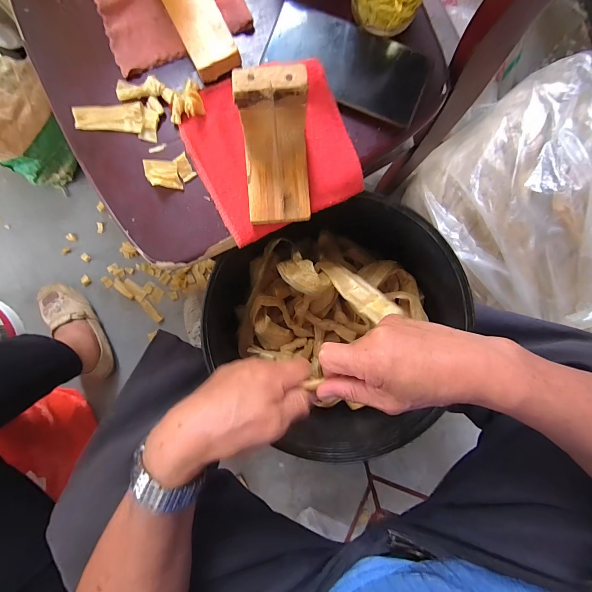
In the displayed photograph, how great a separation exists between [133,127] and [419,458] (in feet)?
2.782

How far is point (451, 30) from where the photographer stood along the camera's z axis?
1.144 feet

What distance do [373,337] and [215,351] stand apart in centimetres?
22.8

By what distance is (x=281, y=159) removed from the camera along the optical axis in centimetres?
31.5

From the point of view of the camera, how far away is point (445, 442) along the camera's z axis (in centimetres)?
74.9

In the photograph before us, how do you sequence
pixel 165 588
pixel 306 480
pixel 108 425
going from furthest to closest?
pixel 306 480 → pixel 108 425 → pixel 165 588

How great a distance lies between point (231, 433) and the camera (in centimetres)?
24.2

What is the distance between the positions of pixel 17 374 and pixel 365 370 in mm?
563

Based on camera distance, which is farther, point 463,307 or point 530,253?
point 530,253

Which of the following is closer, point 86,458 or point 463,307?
point 86,458

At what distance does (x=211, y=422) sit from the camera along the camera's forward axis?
0.242 metres

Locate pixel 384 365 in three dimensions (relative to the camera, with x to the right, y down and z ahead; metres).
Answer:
(0.068, 0.053, 0.245)

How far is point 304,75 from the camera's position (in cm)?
25.0

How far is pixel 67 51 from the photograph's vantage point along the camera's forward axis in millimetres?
342

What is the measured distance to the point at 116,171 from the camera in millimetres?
334

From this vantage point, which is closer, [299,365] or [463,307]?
[299,365]

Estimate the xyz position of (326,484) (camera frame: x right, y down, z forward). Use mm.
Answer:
(76, 464, 784)

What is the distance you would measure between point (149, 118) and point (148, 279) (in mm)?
506

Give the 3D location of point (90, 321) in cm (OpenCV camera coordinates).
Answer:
(-47.1, 5.8, 72.7)

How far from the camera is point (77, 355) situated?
645 mm

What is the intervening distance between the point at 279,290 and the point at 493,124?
1.594 feet

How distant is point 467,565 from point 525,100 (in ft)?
2.139

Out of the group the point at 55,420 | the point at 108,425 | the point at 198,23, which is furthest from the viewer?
the point at 55,420
